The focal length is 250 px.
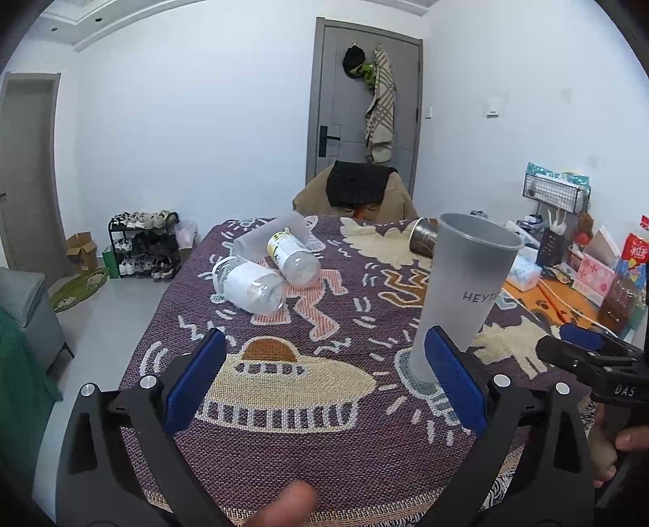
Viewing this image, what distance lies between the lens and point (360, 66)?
4.607ft

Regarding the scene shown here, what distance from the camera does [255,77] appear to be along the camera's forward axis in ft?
4.62

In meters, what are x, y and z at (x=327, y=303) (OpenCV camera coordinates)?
(0.004, 0.069, 0.394)

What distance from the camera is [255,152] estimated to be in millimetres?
1671

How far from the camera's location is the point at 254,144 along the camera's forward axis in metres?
1.65

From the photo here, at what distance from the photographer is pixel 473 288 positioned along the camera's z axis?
0.586ft

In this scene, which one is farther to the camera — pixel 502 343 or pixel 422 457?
pixel 502 343

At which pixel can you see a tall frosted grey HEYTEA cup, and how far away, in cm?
[458,292], 18.7 cm

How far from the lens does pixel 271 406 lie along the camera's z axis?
0.22 meters

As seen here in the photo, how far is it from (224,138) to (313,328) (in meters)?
1.75

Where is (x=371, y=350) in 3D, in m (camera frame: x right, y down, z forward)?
(0.059, 0.115, 0.299)

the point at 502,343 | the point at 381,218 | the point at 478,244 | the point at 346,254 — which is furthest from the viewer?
the point at 381,218

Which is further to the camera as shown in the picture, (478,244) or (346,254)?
(346,254)

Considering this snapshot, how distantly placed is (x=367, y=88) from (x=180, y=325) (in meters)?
1.95

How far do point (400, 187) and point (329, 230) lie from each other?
562 millimetres

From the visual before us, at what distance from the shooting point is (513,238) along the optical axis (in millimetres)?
183

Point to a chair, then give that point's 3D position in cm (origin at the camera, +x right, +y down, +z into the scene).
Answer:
(357, 191), at (15.4, -32.1, 113.0)

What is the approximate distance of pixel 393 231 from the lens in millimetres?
674

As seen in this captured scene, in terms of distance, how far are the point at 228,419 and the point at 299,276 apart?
10.21 inches
